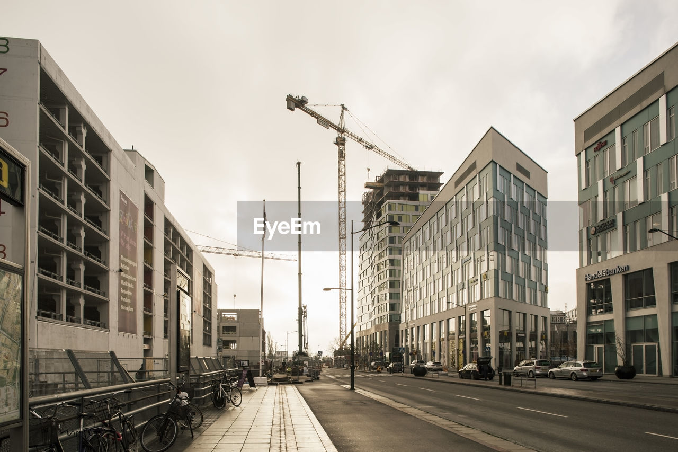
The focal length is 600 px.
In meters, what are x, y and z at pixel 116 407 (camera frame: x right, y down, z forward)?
(-3.39, 2.77, 9.12)

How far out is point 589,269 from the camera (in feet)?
183

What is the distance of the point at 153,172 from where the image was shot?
67.2 meters

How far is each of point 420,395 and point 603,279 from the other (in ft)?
107

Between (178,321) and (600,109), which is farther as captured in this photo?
(600,109)

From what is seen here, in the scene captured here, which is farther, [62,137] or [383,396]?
[62,137]

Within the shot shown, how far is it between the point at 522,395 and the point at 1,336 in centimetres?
2747

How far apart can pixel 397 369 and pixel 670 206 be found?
1565 inches

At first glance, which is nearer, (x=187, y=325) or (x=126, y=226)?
(x=187, y=325)

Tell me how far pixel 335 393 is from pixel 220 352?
49.9 meters

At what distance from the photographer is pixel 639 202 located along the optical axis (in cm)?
4775

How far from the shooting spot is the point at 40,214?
131 feet

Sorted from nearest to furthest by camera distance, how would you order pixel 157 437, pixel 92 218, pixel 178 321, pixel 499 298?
pixel 157 437 → pixel 178 321 → pixel 92 218 → pixel 499 298

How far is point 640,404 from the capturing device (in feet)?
68.2

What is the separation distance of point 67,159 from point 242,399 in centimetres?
2333

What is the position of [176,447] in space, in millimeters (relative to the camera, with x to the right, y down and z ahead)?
(-3116, 4249, 11484)

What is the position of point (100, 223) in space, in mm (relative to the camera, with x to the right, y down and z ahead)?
(-19925, -177, 49969)

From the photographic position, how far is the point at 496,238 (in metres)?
69.9

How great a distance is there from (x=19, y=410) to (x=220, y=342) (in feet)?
207

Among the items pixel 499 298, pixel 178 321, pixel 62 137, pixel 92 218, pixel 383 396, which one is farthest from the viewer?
pixel 499 298

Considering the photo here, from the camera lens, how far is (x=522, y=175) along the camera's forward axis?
255ft

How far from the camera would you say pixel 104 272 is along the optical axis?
157 ft

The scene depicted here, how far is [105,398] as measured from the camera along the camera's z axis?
9.23m
